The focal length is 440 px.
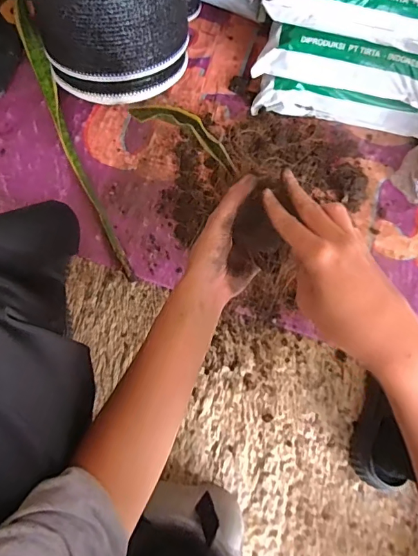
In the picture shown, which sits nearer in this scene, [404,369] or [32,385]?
[404,369]

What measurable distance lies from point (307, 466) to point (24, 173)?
0.663 meters

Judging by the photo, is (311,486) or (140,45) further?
(311,486)

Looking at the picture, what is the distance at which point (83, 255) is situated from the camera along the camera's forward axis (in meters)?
0.756

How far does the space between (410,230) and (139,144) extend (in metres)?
0.512

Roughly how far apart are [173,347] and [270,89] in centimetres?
58.2

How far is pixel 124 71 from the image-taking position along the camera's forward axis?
667 millimetres

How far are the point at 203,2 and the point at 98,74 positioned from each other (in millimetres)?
323

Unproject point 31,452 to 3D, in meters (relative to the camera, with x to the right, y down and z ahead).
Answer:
(-0.135, 0.126, 0.357)

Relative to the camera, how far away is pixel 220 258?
40.4 cm

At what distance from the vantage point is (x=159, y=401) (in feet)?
1.324

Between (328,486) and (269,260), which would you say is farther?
(328,486)

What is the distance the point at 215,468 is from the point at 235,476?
0.099ft

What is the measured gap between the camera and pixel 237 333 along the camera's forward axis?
2.480ft

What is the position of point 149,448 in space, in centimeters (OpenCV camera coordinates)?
(-5.1, 13.5, 40.1)

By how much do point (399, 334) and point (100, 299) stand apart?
53.3cm

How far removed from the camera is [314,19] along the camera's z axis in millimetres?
668

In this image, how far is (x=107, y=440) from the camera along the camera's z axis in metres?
0.397

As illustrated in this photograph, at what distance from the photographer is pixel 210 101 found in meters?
0.822

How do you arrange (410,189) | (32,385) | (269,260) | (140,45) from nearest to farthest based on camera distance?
(32,385) → (269,260) → (140,45) → (410,189)

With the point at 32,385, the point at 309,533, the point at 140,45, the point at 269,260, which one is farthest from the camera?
the point at 309,533

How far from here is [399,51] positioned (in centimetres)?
68.4

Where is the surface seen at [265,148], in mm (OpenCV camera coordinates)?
(103, -242, 790)
